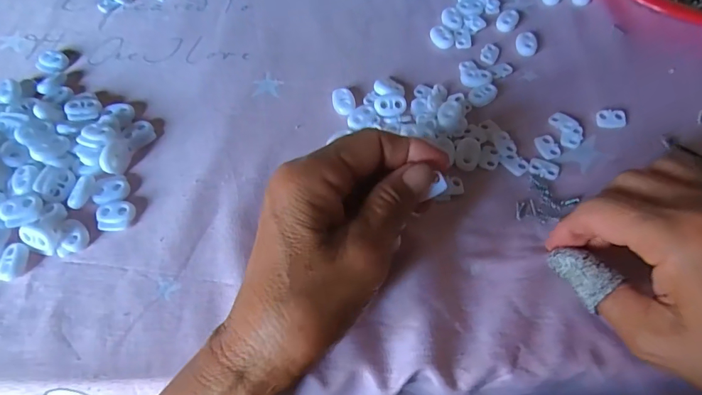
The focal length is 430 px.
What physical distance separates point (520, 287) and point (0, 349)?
27.9 centimetres

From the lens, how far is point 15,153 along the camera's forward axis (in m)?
0.270

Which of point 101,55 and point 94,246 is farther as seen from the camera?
point 101,55

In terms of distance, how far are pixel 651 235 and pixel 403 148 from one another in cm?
11.5

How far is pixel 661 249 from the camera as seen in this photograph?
18.2 centimetres

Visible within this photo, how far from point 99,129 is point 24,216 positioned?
0.067 m

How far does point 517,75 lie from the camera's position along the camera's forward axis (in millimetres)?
317

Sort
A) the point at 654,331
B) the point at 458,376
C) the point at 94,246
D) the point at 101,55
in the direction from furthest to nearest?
the point at 101,55 > the point at 94,246 > the point at 458,376 > the point at 654,331

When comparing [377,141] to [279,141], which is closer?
[377,141]

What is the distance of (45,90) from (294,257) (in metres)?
0.255

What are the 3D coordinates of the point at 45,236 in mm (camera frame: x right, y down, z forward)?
(-175, 23, 246)

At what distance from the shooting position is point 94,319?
0.770 feet

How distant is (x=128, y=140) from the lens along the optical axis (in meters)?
0.286

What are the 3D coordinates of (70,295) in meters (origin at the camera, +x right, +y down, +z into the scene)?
(-0.157, 0.055, 0.241)

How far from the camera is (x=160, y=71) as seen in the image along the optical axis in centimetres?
32.4

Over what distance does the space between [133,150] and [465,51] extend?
250 mm

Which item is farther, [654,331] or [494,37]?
[494,37]

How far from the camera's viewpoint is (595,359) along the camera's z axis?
222mm

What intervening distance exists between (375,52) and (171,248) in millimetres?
205

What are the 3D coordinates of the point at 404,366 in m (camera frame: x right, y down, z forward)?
(0.027, 0.085, 0.218)

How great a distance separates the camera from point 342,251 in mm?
178

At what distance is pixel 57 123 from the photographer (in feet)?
0.935

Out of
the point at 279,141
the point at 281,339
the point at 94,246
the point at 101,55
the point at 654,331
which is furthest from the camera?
the point at 101,55
